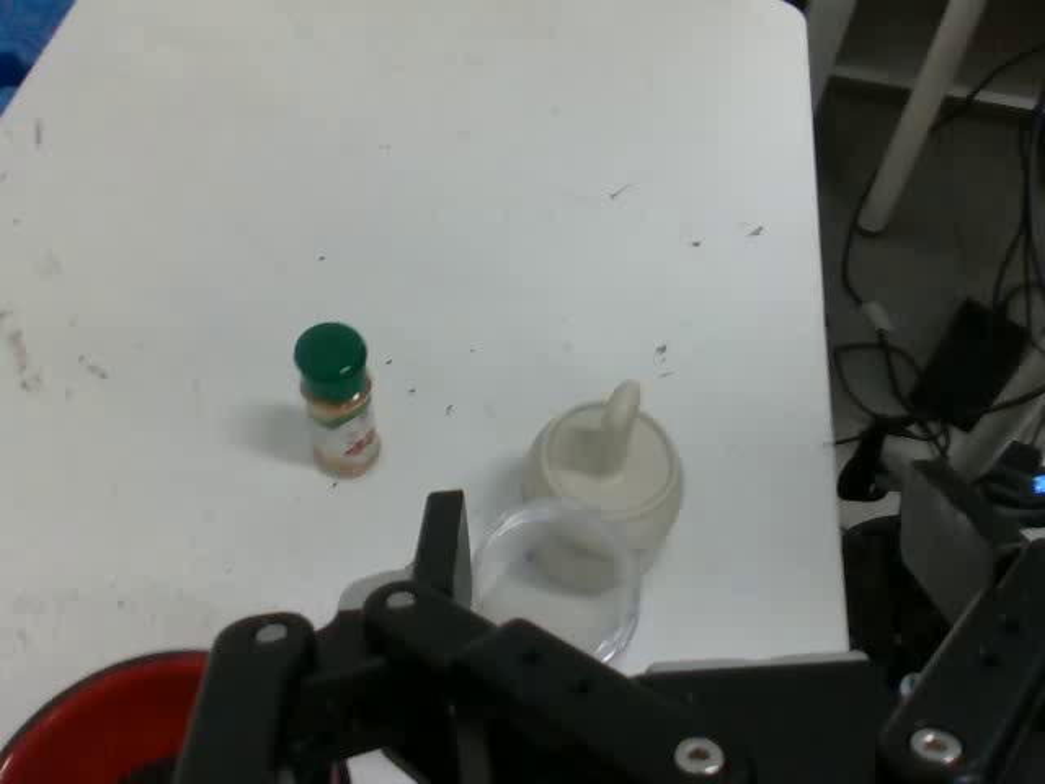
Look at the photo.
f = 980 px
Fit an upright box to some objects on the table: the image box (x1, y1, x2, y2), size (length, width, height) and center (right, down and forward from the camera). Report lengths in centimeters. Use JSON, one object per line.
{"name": "green lid spice jar", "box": [294, 323, 380, 477], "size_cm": [3.6, 3.4, 10.1], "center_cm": [-9.8, 1.0, 53.1]}

